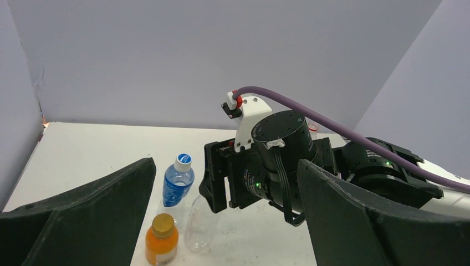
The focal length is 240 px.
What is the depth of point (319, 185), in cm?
11.2
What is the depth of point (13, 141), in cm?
56.2
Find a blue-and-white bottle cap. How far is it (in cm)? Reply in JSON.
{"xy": [183, 158], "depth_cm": 44.9}
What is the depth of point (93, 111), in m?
0.743
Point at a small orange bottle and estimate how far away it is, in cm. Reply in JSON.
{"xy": [162, 235], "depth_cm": 43.2}
